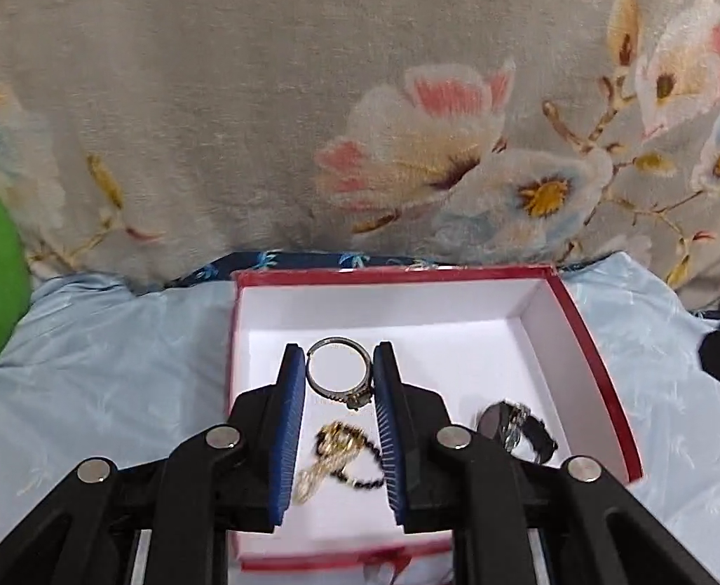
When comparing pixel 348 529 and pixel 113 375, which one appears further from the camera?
pixel 113 375

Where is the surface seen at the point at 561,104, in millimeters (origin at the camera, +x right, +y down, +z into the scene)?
(200, -177, 359)

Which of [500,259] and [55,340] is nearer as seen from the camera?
[55,340]

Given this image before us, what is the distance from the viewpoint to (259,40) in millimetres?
284

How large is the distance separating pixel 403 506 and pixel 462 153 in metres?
0.383

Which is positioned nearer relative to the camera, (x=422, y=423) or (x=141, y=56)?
(x=422, y=423)

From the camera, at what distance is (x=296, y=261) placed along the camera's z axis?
48.0 cm

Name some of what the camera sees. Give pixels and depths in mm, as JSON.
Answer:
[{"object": "shallow cardboard box", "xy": [588, 353], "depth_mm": 377}, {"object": "dark wristwatch", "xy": [517, 426], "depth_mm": 391}, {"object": "small stone setting", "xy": [358, 398], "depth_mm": 134}, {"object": "grey floral plush blanket", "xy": [268, 34], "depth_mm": 281}, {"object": "pale blue bedsheet", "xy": [71, 419], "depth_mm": 344}]

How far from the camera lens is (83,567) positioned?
44 mm

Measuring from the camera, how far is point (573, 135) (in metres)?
0.388

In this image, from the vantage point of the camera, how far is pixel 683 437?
41.6 centimetres

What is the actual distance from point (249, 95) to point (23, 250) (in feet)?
1.237

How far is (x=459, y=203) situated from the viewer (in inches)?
18.13

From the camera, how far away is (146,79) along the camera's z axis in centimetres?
29.6

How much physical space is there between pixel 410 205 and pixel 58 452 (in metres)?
0.442

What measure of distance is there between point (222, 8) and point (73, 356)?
1.240 ft

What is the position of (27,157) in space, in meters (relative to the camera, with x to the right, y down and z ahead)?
(-0.343, -0.129, 0.331)

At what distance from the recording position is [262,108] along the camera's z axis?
0.335m
